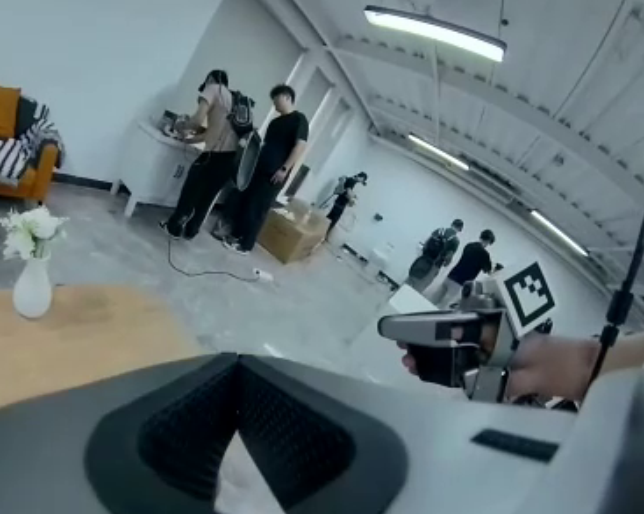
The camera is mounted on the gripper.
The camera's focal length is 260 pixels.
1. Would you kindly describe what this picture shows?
A tilted wide-angle view of a bright room where several people, some wearing backpacks, stand at work areas, with a gripper in the foreground, a hand holding a device with a square black-and-white marker, and a vase of white flowers on a wooden table.
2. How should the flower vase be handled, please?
Grip it gently around its body and keep it upright, as it may be fragile.
3. Quick sanity check: the vase @ (34,285) more than 0.2 m out from the camera? Return a boolean.
True
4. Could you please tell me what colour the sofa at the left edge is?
Orange-brown
